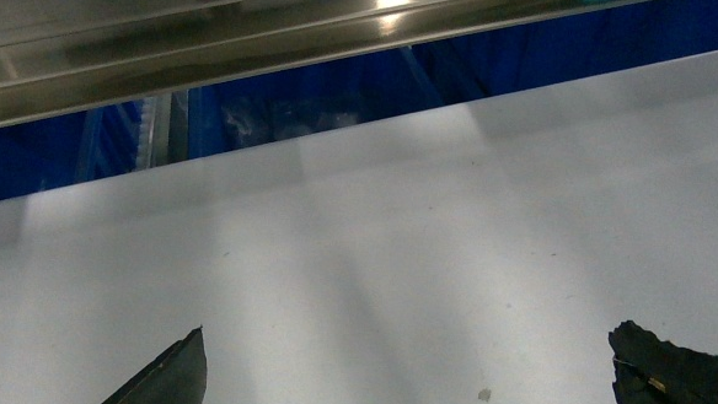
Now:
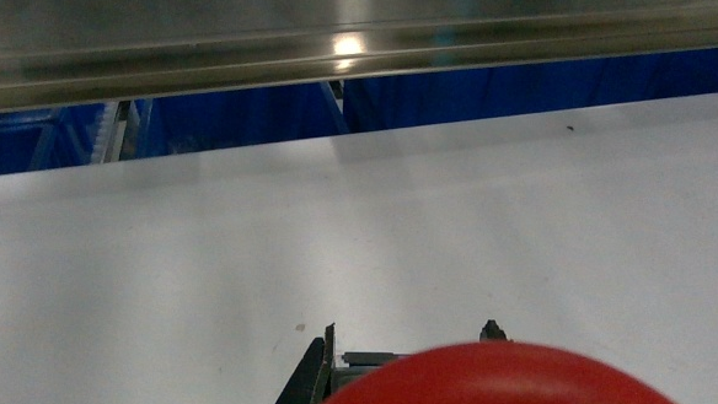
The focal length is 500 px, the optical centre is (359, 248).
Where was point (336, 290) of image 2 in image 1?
[522, 333]
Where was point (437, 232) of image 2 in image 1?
[644, 235]
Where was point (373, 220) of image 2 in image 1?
[550, 222]
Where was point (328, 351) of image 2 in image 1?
on the gripper
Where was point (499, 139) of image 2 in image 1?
[698, 88]
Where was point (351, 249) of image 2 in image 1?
[530, 269]
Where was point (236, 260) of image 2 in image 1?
[376, 295]
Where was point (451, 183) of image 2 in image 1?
[647, 159]
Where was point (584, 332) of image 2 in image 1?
out of view
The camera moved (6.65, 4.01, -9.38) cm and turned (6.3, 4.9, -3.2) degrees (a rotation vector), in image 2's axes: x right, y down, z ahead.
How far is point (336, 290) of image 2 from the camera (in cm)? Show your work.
In image 1: (522, 333)
Lens distortion: small
With the camera's turn undone = (522, 333) rotated by (-6.3, -4.9, 3.2) degrees = (473, 396)
Shift in x = 473 - 336 = 137 px
Pixels from centre = 473 - 359 = 114 px
Depth = (focal length * move right - pixels from centre * move ahead) / shift = (500 * 6.65 - 114 * (-9.38)) / 137 = (3325 - (-1069.32)) / 137 = 4394.32 / 137 = 32.1 cm
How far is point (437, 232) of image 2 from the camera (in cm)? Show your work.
In image 1: (644, 235)
Lens distortion: small
With the camera's turn undone = (644, 235) rotated by (-6.3, -4.9, 3.2) degrees = (590, 304)
Shift in x = 590 - 437 = 153 px
Pixels from centre = 590 - 359 = 231 px
Depth = (focal length * move right - pixels from centre * move ahead) / shift = (500 * 6.65 - 231 * (-9.38)) / 153 = (3325 - (-2166.78)) / 153 = 5491.78 / 153 = 35.9 cm
